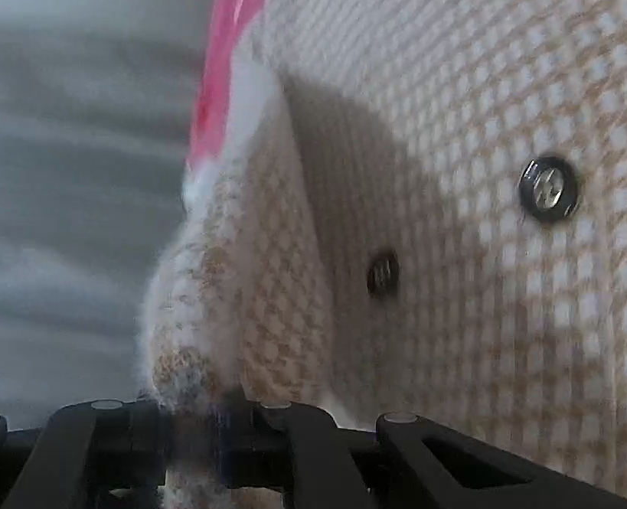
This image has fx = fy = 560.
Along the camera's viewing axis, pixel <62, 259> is 1.31 meters out.
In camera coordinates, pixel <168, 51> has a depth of 1.49 meters.
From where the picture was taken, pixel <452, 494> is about 0.07 meters away.
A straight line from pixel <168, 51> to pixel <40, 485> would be 1.58 meters long.
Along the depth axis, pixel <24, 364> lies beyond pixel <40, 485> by 1.19 meters.
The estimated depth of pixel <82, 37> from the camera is 1.37 meters.
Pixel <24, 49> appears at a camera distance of 1.30 meters.
